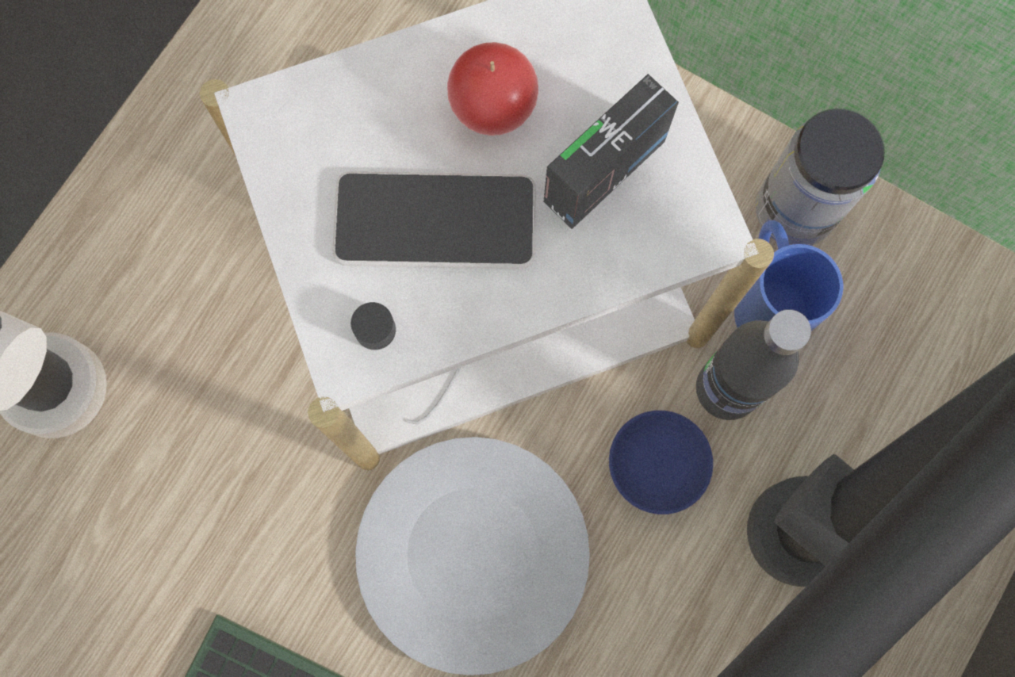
Query: Please tell me the depth of the phone at (434,220) as seen from the camera.
Result: 797 mm
Query: is the cylinder at (373,326) further away than 400 mm from cam
Result: Yes
Query: Please tell me the depth of the jar at (821,175) as seen from the camera.
Result: 930 mm
Query: checking depth order, the surface at (1001,504) or the box at (609,151) nearer the camera?
Result: The surface at (1001,504)
Query: Give the 3D distance separating the phone at (434,220) and the box at (609,151).
Result: 135 mm
Query: distance from the jar at (821,175) to the cylinder at (373,326)?
Result: 404 mm
Query: Guess how far the surface at (979,646) is from the lens.
Result: 988 mm
